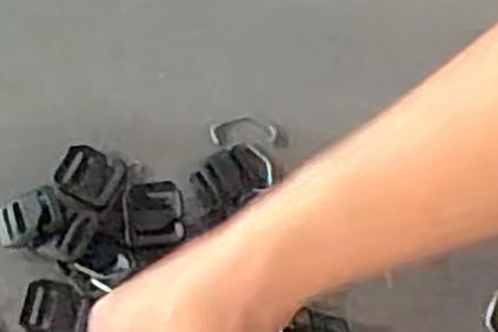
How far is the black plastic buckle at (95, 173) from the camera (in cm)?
48.2
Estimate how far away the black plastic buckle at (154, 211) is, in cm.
46.8
